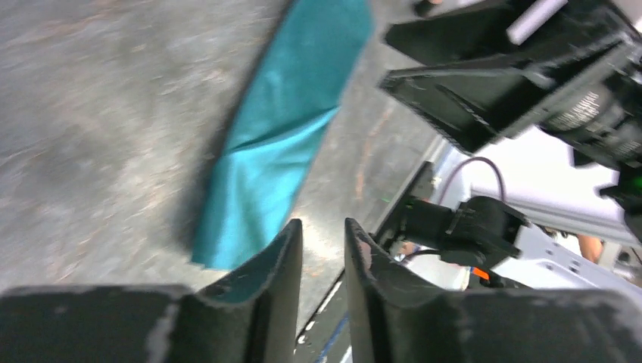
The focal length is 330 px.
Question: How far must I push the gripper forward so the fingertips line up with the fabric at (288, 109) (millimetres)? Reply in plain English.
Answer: The forward distance from the fingertips along the approach axis to the fabric at (288, 109) is 125 millimetres.

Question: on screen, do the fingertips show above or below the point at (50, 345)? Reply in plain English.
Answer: In the image, the fingertips are above the point at (50, 345).

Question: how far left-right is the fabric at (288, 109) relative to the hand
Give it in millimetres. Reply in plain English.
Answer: The lateral move that lines the hand up with the fabric at (288, 109) is 26 millimetres to the left.

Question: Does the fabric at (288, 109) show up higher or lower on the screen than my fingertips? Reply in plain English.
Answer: In the picture, the fabric at (288, 109) appears higher than the fingertips.

